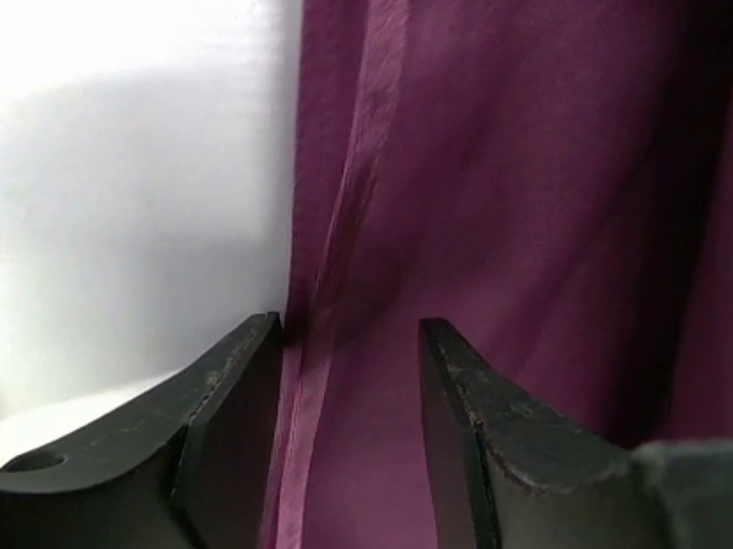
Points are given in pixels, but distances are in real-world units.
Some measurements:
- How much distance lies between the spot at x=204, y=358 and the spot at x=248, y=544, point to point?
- Estimated: 31 millimetres.
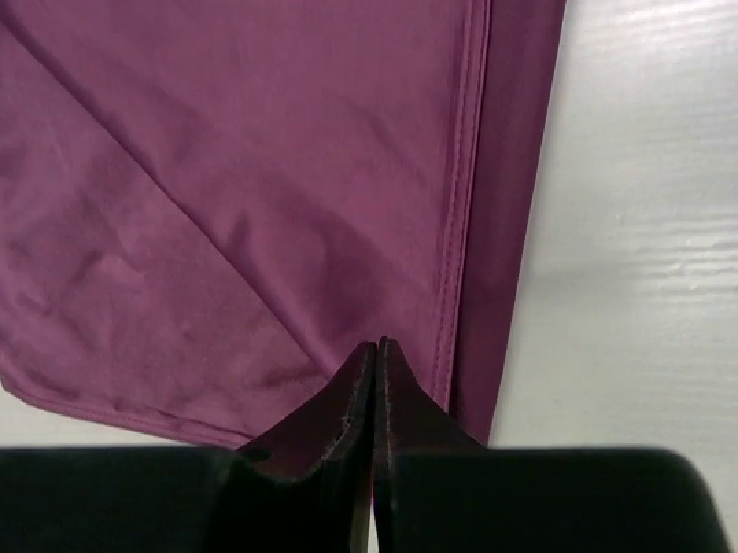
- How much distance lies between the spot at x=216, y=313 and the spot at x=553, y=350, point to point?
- Estimated: 141 millimetres.
